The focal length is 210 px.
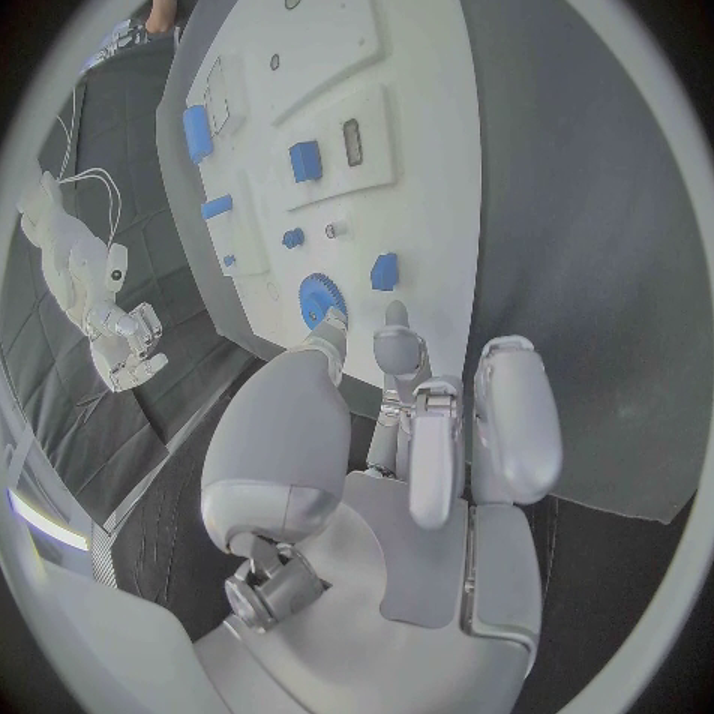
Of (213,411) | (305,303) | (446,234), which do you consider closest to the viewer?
(446,234)

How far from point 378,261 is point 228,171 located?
23.4cm

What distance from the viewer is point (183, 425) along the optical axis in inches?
36.57

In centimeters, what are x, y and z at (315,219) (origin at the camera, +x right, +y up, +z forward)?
(-3.7, 9.7, 16.2)

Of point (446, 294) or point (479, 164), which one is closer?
point (479, 164)

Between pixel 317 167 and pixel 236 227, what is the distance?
6.44 inches

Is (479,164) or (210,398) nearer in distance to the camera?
(479,164)

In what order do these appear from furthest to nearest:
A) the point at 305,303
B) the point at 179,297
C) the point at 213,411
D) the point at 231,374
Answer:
the point at 231,374, the point at 213,411, the point at 179,297, the point at 305,303

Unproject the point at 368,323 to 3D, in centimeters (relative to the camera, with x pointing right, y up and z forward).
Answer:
(1.0, 2.5, 18.8)

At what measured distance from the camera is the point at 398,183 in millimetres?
110

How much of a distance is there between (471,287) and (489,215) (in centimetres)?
3.8

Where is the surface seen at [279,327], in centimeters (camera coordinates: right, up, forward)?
(-12.1, 3.7, 30.3)

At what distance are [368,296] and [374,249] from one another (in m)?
0.035

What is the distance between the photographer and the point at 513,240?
9.0 cm

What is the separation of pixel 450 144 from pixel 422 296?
0.274ft

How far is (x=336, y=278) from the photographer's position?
183mm

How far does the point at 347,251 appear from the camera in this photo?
0.528 ft

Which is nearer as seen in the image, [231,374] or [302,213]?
[302,213]

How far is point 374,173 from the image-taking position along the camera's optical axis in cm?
10.8

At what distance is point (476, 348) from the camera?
139 millimetres

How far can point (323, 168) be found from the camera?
0.408 feet

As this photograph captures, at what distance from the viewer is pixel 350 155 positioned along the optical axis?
0.355 ft

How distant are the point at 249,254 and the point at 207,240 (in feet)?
0.741
